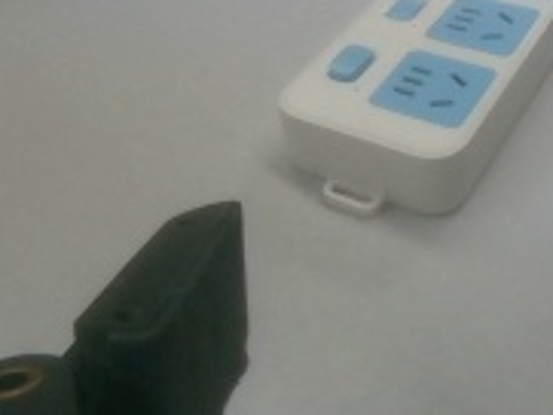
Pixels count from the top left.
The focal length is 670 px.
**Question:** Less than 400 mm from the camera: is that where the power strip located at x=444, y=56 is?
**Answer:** yes

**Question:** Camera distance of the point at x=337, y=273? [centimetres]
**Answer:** It's roughly 21.5 cm from the lens.

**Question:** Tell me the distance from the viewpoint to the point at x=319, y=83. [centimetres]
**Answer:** 23.6 cm or so.

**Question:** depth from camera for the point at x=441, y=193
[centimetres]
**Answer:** It's about 21.1 cm away.

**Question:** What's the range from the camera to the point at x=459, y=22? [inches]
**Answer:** I'd estimate 9.6 in.

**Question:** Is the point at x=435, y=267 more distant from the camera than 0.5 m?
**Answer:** no

